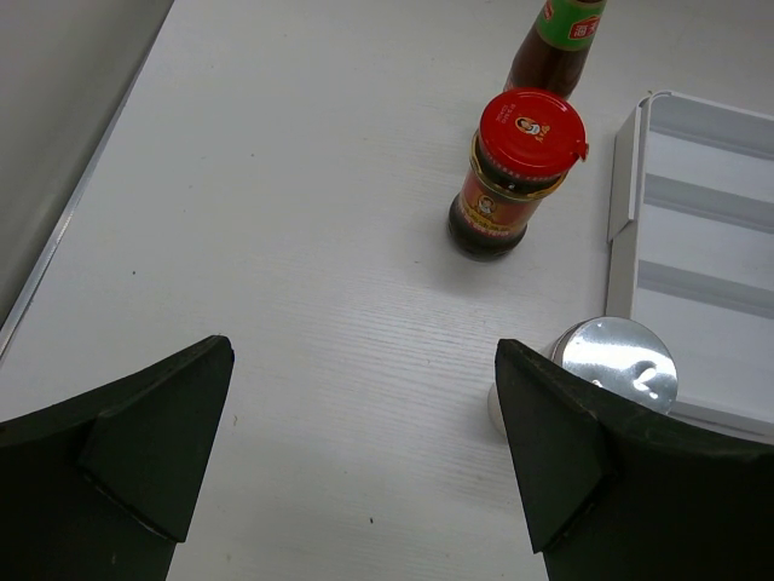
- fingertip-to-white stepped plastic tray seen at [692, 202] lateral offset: Right 11.3in
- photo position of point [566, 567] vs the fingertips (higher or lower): Lower
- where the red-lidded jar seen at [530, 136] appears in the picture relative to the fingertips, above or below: Above
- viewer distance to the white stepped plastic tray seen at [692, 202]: 16.7in
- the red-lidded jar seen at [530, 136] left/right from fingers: Right 3.8in
